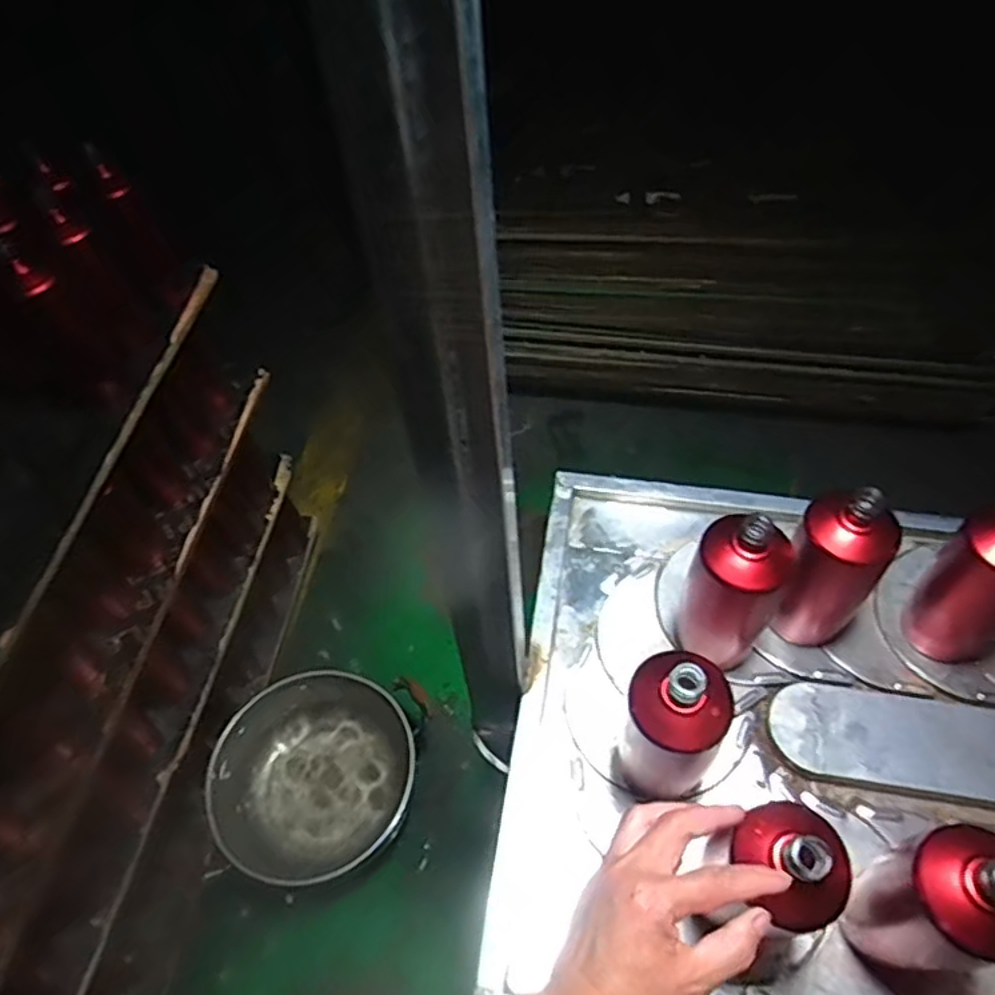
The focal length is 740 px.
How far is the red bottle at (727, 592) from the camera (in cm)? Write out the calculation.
Edge pixels: (761, 514), (703, 657)
Actual size ~ 14.3 cm
Size in pixels = sqrt((761 - 703)**2 + (657 - 514)**2) = 154 px
Depth = focal length * actual size / size in pixels = 740 * 14.3 / 154 = 68.7 cm
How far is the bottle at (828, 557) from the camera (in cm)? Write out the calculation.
Edge pixels: (867, 487), (808, 647)
Actual size ~ 15.8 cm
Size in pixels = sqrt((867 - 808)**2 + (647 - 487)**2) = 171 px
Depth = focal length * actual size / size in pixels = 740 * 15.8 / 171 = 68.4 cm
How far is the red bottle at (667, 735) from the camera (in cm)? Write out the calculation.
Edge pixels: (674, 650), (674, 800)
Actual size ~ 12.1 cm
Size in pixels = 800 - 650 = 150 px
Depth = focal length * actual size / size in pixels = 740 * 12.1 / 150 = 59.7 cm
